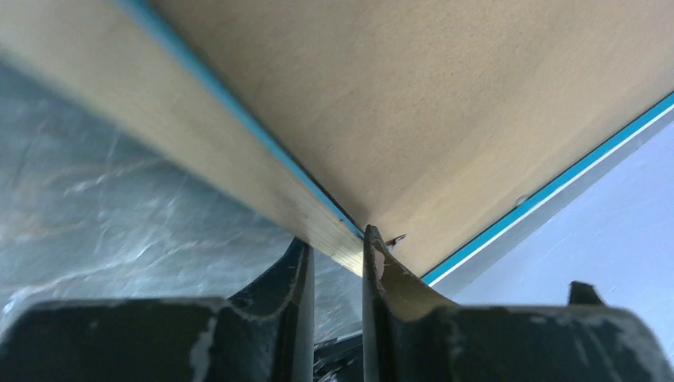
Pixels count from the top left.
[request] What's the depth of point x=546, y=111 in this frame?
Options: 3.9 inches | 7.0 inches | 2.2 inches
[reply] 7.0 inches
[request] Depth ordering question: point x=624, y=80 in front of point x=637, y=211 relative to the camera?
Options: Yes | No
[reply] Yes
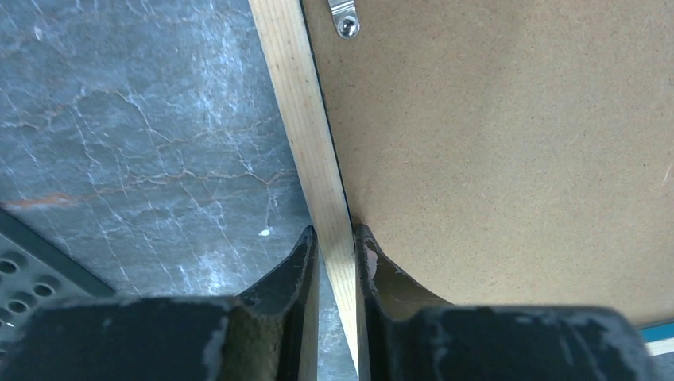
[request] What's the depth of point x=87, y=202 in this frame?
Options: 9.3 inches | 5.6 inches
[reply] 5.6 inches
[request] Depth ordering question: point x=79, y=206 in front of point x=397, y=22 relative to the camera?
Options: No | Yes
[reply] No
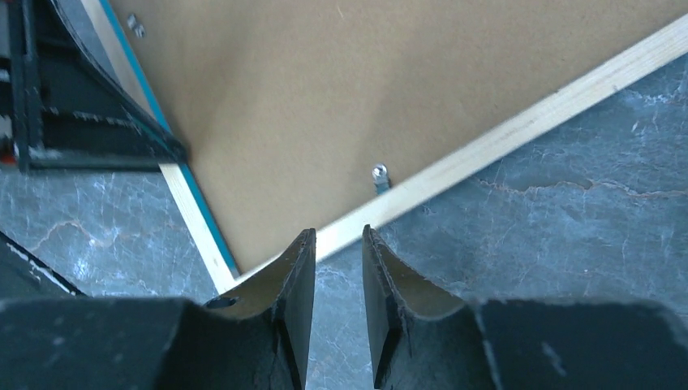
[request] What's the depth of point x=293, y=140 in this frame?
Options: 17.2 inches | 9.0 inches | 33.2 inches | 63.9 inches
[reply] 9.0 inches
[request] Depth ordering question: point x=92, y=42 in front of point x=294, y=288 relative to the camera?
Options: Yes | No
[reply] No
